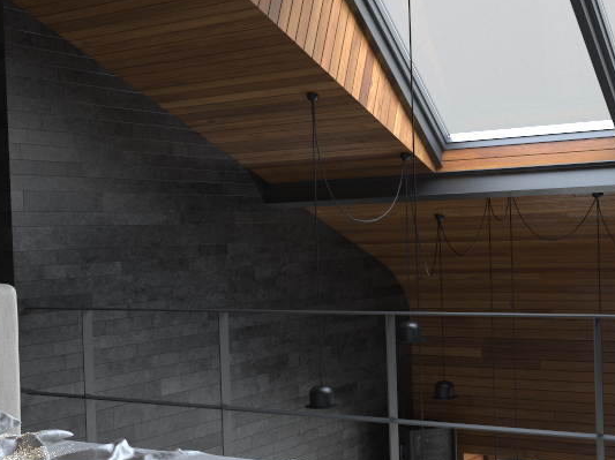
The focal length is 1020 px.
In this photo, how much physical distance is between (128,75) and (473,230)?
3.00 metres

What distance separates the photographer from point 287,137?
22.5 feet

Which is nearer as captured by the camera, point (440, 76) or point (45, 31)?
point (45, 31)

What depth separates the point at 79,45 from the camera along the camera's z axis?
611 centimetres

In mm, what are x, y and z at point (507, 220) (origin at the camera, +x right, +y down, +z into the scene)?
(1489, -68, 7593)

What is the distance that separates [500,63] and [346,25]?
1.02m

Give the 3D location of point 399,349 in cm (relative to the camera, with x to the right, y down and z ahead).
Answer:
(85, 110, 936)

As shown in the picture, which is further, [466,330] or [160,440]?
[466,330]

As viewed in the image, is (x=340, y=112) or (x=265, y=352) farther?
(x=265, y=352)

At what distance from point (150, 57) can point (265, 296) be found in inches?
88.9

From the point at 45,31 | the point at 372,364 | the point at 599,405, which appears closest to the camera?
the point at 599,405

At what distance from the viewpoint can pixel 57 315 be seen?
593cm

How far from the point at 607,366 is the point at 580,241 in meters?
1.40

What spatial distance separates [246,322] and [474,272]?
239cm

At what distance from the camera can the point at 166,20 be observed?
5.63 meters

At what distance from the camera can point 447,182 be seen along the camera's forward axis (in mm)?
6932

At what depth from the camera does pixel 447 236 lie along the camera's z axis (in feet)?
26.8

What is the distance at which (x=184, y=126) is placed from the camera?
273 inches

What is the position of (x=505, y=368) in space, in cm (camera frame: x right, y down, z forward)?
(177, 123, 904)

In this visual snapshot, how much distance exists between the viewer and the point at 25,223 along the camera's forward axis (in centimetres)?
577

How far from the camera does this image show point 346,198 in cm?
728

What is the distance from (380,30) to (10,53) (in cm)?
218

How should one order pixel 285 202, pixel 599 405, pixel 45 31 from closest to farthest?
pixel 599 405 → pixel 45 31 → pixel 285 202
